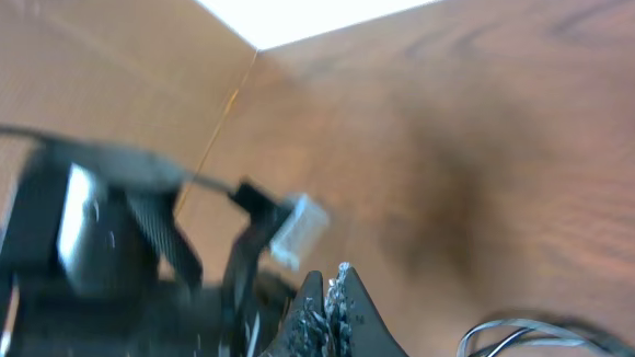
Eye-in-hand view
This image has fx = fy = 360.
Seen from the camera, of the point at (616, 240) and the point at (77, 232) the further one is the point at (616, 240).
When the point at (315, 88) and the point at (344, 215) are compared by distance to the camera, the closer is the point at (344, 215).
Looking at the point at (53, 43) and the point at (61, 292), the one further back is the point at (53, 43).
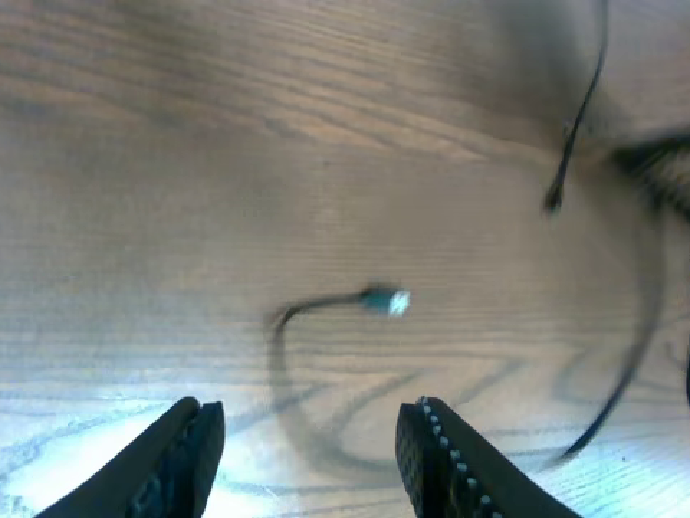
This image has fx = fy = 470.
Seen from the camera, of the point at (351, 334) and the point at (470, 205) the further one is the point at (470, 205).
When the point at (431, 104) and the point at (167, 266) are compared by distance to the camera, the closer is the point at (167, 266).
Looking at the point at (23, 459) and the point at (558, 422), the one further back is the point at (558, 422).
